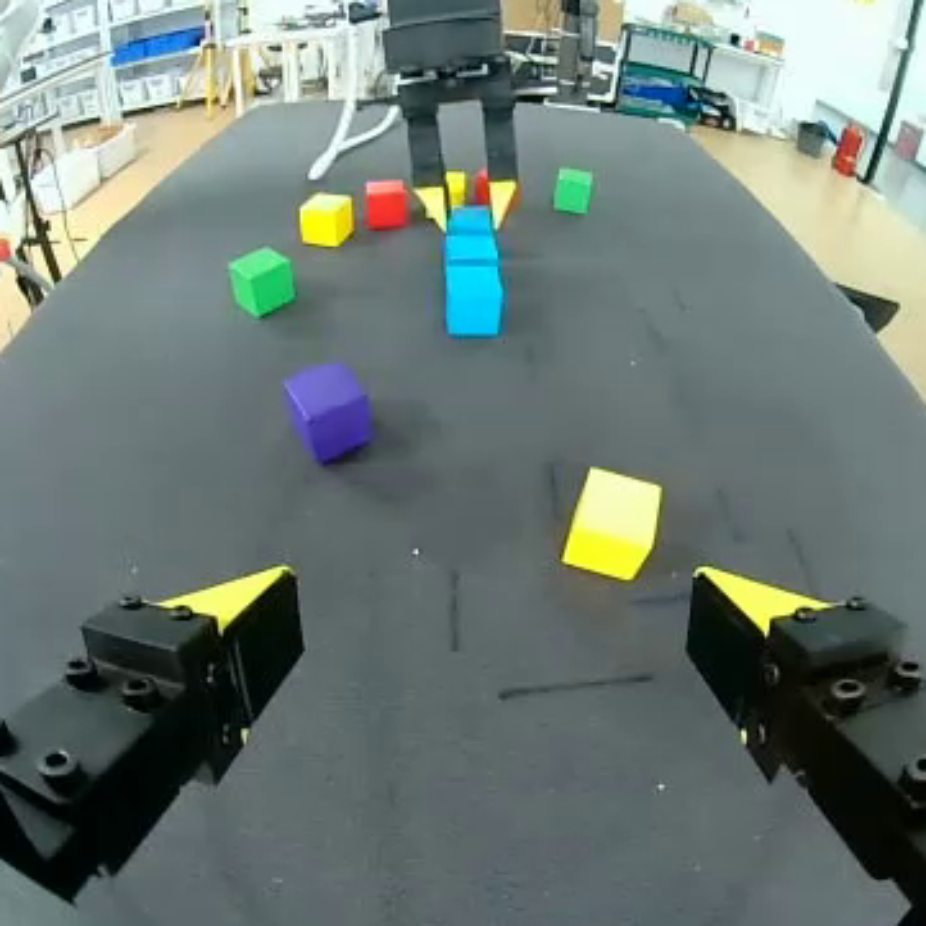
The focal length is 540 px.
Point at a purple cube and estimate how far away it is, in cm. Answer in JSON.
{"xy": [329, 404], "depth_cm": 22.4}
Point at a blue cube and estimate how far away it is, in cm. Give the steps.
Position in the image: (473, 283)
Opposite edges: (474, 265), (474, 334)
Span in pixels = 334 - 265 = 69 px
Real span ≈ 4.1 cm
Distance = focal length · real span / span in pixels = 540 · 4.1 / 69 = 32.1 cm
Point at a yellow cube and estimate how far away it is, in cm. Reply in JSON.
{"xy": [614, 521], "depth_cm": 19.4}
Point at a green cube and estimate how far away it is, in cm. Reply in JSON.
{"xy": [260, 278], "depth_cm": 29.7}
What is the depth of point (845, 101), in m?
3.749
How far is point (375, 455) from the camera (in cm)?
24.4
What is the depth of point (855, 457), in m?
0.273
